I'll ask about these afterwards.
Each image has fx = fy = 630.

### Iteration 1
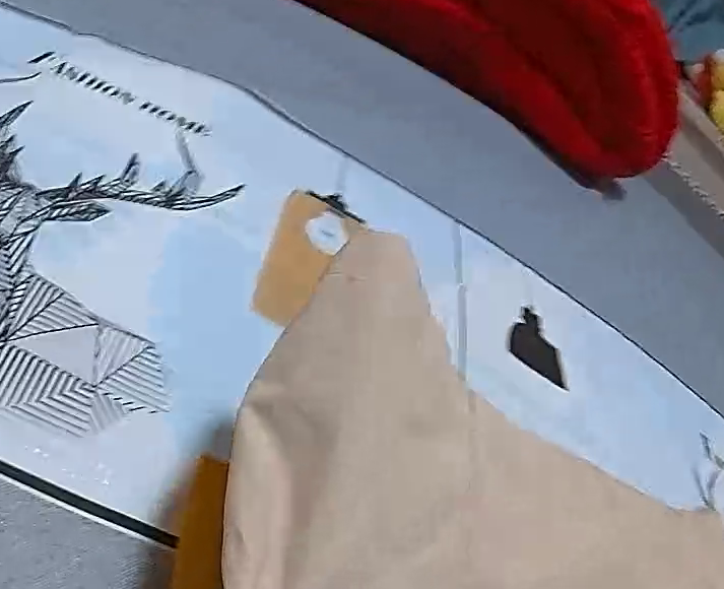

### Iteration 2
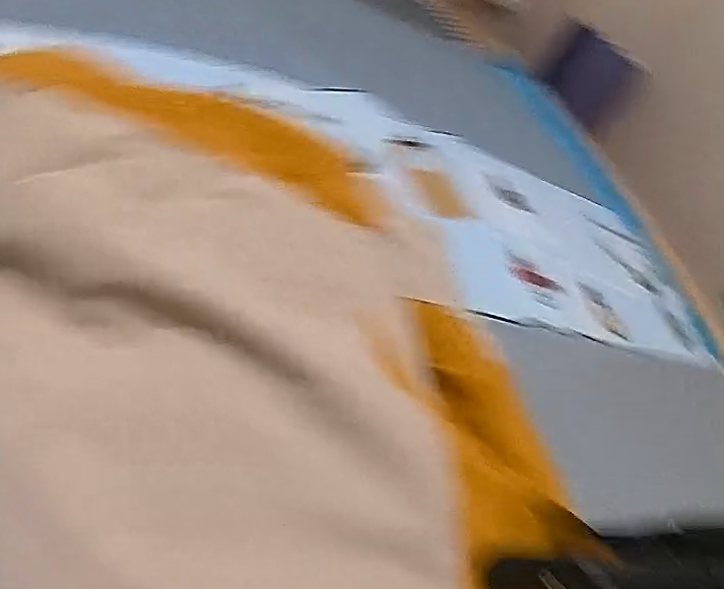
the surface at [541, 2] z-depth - 142.3 centimetres
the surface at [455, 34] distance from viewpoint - 133.4 centimetres
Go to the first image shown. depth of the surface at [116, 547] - 17.6 centimetres
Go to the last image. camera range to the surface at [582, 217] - 89.7 centimetres
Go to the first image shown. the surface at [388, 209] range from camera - 39.6 centimetres
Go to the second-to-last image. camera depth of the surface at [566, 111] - 63.6 centimetres
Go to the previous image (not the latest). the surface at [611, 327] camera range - 49.2 centimetres
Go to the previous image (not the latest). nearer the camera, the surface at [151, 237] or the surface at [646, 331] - The surface at [151, 237]
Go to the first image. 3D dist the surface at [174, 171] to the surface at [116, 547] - 20.0 centimetres
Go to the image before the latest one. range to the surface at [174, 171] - 31.1 centimetres
